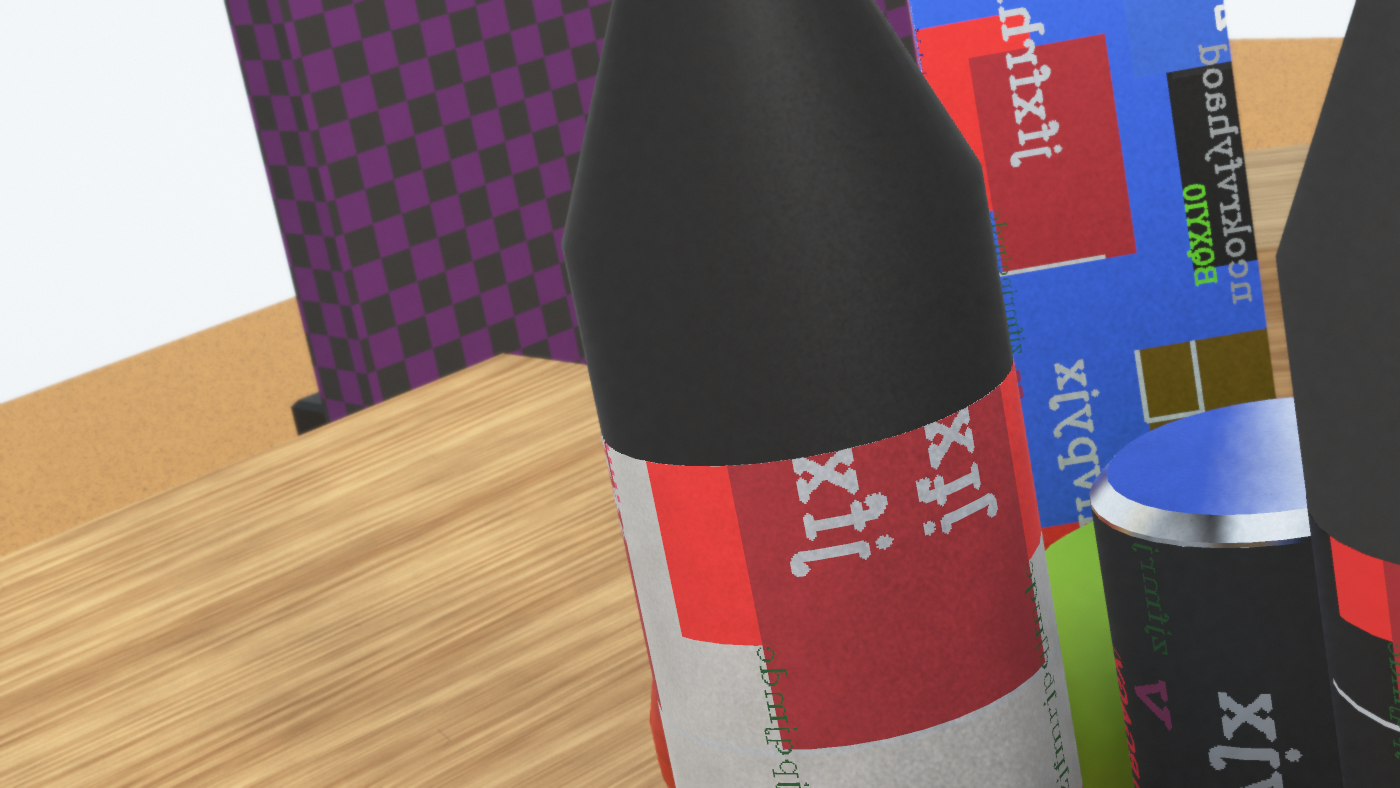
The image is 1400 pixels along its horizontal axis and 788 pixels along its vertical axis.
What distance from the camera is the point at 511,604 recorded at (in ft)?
2.694

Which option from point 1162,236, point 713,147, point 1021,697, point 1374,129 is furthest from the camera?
point 1162,236

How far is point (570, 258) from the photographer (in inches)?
17.47

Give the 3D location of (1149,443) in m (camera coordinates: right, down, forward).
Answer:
(0.092, 0.010, 0.521)

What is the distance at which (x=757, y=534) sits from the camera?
433 mm

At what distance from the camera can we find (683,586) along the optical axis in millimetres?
445

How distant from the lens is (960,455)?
17.17 inches

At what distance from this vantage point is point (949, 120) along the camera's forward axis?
0.443 metres

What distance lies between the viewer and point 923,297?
42.7cm

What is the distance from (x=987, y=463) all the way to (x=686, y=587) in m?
0.057

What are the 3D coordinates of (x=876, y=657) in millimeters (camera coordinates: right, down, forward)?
(30, 45, 437)

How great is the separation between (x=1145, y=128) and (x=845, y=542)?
205mm

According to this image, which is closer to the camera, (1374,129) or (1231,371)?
(1374,129)

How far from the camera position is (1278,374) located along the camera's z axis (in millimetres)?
1816

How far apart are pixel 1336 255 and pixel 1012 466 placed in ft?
0.405

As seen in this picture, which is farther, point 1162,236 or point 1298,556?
point 1162,236

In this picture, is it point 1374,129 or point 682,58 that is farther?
point 682,58

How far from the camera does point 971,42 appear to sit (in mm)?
594

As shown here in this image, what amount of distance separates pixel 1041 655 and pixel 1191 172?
18.3 centimetres

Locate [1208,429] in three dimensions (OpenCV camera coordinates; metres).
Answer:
(0.105, 0.007, 0.522)

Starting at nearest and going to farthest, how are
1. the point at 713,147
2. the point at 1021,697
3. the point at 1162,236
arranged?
1. the point at 713,147
2. the point at 1021,697
3. the point at 1162,236

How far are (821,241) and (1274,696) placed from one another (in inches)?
5.34

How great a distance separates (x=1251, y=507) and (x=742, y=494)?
10.6 cm
